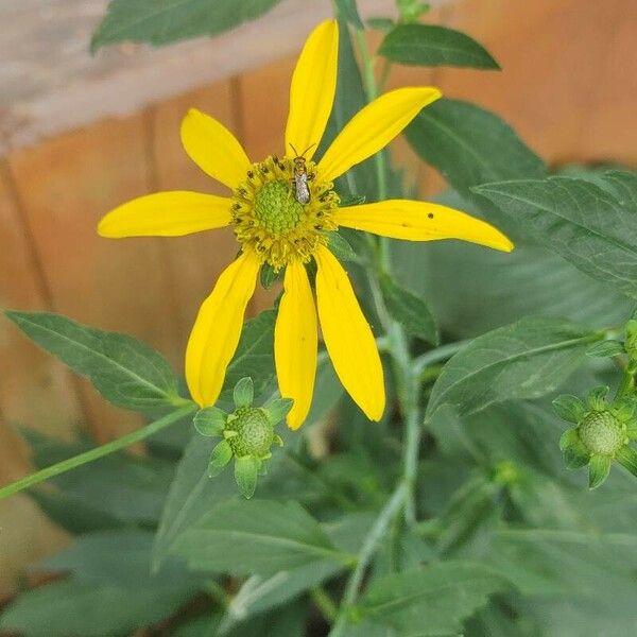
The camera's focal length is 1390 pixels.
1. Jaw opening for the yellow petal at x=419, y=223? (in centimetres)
approximately 0.7 cm
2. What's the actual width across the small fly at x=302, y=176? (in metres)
approximately 0.003 m
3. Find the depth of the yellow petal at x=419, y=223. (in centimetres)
approximately 23.4 cm
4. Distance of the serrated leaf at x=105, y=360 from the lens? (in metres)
approximately 0.250 m
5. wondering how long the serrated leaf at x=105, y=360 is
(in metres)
approximately 0.034 m
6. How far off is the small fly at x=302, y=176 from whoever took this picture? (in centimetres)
approximately 24.5 cm
